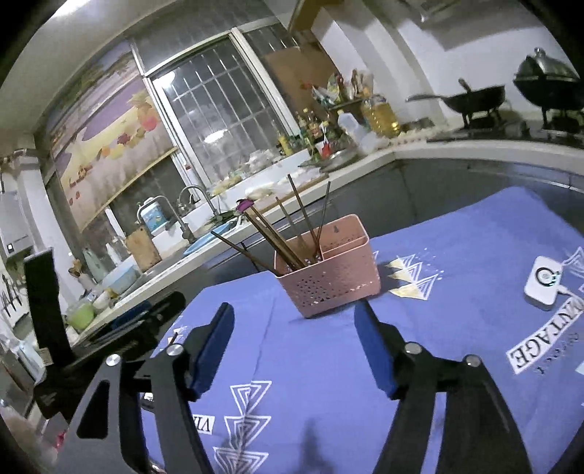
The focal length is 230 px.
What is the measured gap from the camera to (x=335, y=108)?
1.075 meters

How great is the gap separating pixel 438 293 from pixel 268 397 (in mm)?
306

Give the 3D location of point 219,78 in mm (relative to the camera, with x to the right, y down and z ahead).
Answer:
(-544, -1269, 1238)

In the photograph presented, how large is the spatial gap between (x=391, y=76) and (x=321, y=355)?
1443mm

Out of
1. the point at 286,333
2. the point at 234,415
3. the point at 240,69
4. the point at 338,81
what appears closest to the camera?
the point at 234,415

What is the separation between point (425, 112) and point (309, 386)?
1351 millimetres

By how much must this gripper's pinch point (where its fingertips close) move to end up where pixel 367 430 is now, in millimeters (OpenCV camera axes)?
(83, 167, 54)

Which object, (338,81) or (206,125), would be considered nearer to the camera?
(338,81)

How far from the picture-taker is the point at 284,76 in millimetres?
1176

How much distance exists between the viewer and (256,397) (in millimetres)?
289

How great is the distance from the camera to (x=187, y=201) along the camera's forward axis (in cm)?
129.8

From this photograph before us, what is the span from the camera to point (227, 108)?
52.37 inches

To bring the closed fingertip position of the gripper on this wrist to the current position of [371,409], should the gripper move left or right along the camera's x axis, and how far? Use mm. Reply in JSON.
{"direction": "right", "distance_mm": 92}

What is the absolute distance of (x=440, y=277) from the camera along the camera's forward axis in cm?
31.8

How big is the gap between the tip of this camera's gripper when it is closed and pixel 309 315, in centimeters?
28.1

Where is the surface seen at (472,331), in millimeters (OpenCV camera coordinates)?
(234, 106, 210)

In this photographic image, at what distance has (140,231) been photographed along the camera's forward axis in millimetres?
1207

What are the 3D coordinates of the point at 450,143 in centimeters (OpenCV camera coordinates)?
(52.4, -35.5, 54.9)

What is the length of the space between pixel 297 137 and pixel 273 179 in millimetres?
320

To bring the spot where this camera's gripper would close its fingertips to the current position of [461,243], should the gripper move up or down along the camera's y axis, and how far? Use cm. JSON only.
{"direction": "up", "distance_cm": 5.1}

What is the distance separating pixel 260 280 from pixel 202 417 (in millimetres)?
409

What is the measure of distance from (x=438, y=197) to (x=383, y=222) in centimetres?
27.7

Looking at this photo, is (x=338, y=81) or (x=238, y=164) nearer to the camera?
(x=338, y=81)

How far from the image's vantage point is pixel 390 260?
43.1 cm

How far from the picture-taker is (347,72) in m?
1.048

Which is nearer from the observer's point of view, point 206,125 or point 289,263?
point 289,263

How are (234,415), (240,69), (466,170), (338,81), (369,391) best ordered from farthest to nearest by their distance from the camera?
(240,69) → (338,81) → (466,170) → (234,415) → (369,391)
